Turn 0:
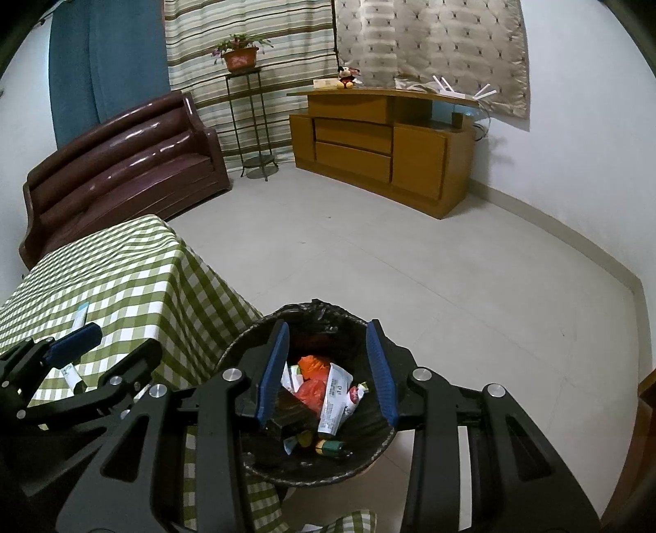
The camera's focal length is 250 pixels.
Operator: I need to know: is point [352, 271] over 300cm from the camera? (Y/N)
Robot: N
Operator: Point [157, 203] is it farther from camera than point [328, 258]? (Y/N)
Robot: Y
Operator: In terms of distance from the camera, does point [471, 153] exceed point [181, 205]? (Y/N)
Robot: N
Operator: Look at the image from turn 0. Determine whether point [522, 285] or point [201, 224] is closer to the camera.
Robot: point [522, 285]
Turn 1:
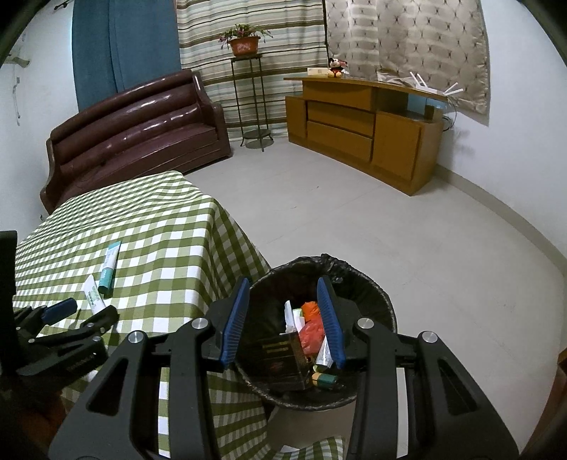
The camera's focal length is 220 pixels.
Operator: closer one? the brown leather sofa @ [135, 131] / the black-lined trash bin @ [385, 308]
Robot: the black-lined trash bin
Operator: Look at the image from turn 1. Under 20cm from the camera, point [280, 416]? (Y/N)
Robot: N
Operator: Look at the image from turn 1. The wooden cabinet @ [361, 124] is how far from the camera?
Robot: 122.1cm
